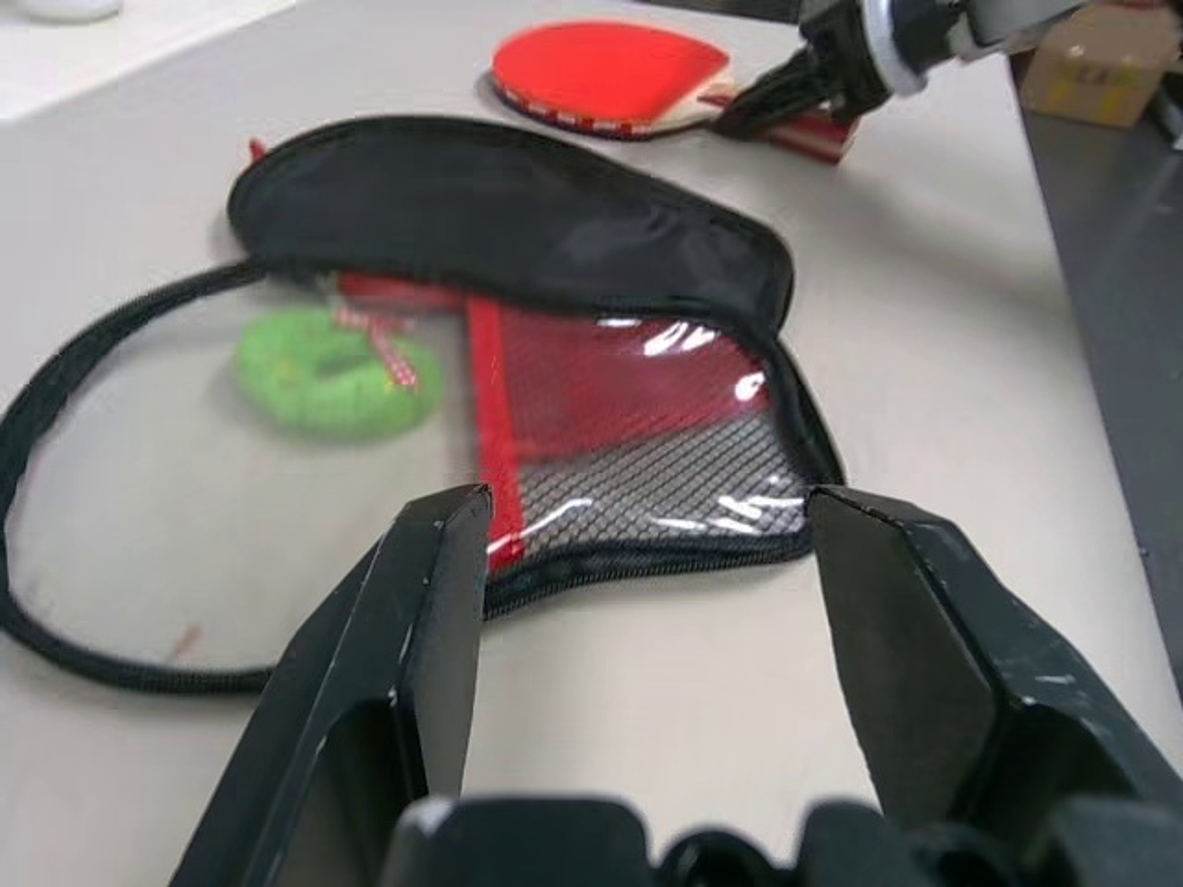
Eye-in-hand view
<question>Is the green plush charm more than 3 centimetres in width? Write 1 for yes and 0 for no.</question>
<answer>1</answer>
